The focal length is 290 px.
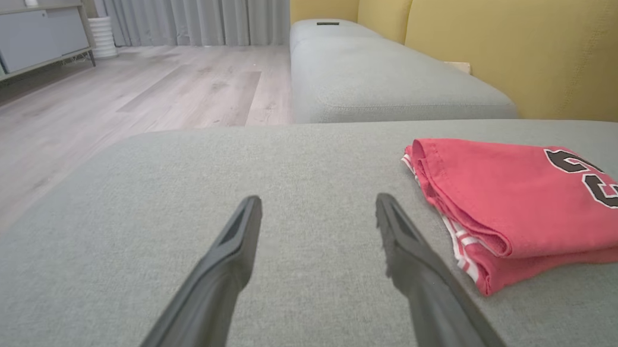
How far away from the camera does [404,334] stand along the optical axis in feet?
0.620

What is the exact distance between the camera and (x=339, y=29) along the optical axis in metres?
1.713

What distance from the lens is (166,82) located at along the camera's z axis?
6.949ft

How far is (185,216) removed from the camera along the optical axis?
282mm

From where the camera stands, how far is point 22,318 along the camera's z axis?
0.201m

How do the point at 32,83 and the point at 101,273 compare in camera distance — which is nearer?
the point at 101,273

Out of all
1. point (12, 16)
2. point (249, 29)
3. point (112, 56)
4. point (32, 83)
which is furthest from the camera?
point (249, 29)

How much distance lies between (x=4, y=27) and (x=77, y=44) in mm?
704

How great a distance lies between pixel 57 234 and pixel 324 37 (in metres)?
1.427

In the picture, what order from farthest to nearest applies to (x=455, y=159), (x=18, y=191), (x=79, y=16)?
(x=79, y=16) → (x=18, y=191) → (x=455, y=159)

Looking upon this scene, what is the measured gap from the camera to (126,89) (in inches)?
77.71

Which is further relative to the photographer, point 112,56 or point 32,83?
point 112,56

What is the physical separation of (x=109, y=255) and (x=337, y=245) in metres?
0.195

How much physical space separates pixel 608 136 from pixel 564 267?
38.7 cm

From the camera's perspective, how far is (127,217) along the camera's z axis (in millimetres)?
284

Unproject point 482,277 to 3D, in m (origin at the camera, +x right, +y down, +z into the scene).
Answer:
(0.128, 0.077, 0.206)

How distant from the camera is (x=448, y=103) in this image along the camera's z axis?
0.708 m

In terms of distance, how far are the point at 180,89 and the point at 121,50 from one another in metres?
1.974

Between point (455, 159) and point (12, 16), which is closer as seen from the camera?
point (455, 159)

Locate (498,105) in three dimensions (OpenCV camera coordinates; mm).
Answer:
(489, -177, 730)

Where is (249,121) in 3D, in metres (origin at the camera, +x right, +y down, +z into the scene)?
(-0.297, -0.264, 1.472)

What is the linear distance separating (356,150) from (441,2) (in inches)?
47.32

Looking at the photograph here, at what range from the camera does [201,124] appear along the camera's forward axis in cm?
145.3
